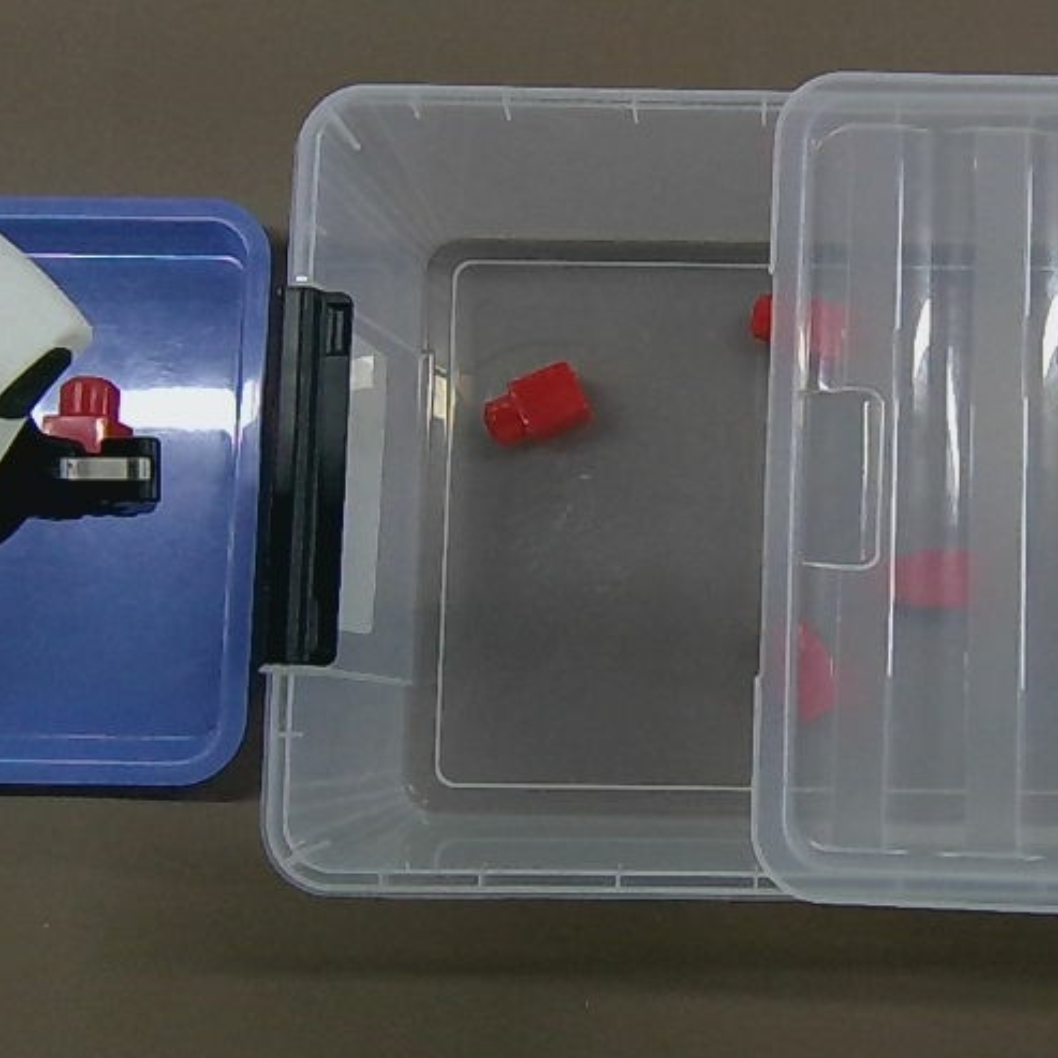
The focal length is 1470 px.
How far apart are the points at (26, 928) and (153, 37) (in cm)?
52.5
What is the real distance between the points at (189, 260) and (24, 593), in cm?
21.5
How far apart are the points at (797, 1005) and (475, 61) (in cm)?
58.6
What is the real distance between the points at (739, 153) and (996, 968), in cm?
49.6
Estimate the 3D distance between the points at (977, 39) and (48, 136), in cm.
56.1
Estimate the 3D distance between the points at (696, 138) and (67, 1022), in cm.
62.1
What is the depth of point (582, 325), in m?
0.872
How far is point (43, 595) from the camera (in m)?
0.844
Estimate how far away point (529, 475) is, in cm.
85.7
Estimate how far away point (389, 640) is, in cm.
84.5
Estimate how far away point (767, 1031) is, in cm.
82.2
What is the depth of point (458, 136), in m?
0.887
